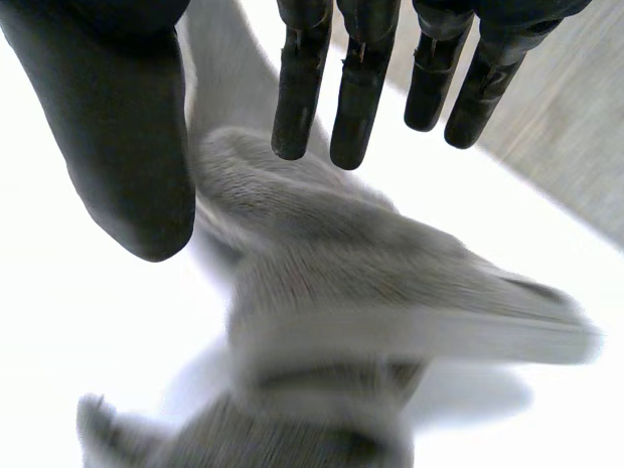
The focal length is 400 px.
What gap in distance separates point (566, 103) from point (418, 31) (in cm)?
29.7

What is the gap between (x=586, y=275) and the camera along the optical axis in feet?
1.493

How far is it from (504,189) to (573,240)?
109 mm

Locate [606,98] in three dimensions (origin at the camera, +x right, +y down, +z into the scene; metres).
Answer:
(0.405, -0.187, 0.544)

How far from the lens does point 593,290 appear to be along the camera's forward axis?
1.421ft

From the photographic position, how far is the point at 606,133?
55.0 centimetres

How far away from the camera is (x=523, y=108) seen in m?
0.622

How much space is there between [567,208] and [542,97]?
6.82 inches

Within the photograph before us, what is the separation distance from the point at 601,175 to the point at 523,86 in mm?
177

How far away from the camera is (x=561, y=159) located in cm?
59.6

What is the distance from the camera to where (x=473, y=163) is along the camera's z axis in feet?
1.979

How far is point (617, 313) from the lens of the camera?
41.2 cm

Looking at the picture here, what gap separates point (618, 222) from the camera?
21.88 inches

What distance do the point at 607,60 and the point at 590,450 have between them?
51.5cm

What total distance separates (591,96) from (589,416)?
0.464m

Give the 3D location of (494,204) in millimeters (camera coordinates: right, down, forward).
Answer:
(236, -38, 513)

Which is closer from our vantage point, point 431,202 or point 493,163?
point 431,202

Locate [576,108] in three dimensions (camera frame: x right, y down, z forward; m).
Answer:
(0.382, -0.182, 0.571)

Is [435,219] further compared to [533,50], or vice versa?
[533,50]

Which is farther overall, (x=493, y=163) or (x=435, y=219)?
(x=493, y=163)

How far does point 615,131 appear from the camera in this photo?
542 millimetres
